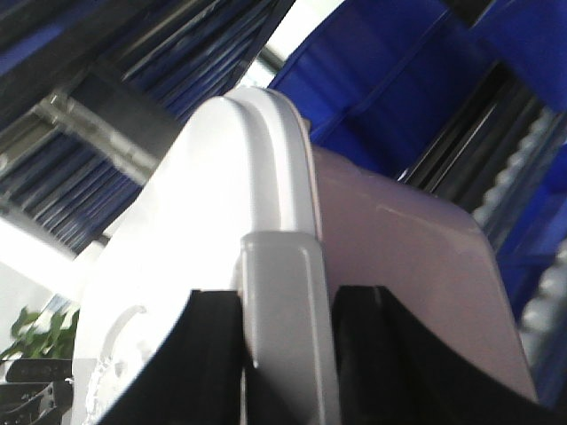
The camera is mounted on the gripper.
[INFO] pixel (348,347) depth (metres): 0.091
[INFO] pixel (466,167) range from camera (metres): 0.699
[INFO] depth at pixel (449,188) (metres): 0.694
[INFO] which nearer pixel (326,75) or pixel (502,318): pixel (502,318)
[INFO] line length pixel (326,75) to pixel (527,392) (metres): 0.712
